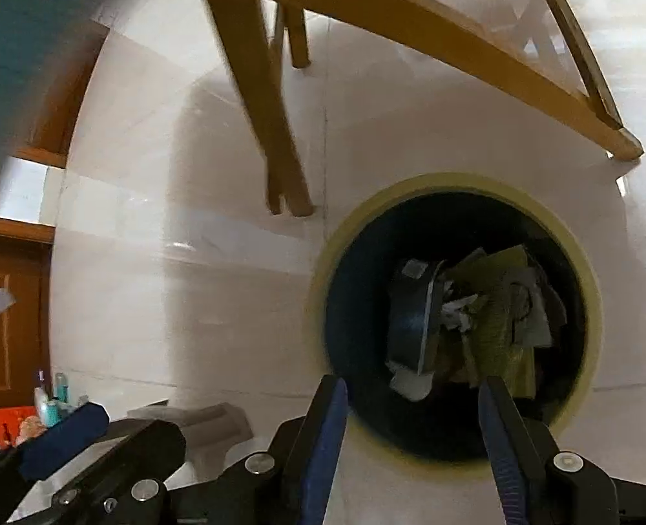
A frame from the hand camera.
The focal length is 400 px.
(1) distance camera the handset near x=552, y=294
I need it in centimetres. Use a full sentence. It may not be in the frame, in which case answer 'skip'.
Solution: skip
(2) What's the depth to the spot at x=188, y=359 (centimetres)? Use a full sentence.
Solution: Relative to the camera, the spot at x=188, y=359 sits at a depth of 75.0 cm.
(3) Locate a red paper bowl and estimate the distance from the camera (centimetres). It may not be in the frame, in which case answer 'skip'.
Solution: skip
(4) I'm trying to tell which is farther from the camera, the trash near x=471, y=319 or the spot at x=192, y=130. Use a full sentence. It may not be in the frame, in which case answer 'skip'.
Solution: Measured from the camera, the farther of the trash near x=471, y=319 and the spot at x=192, y=130 is the spot at x=192, y=130.
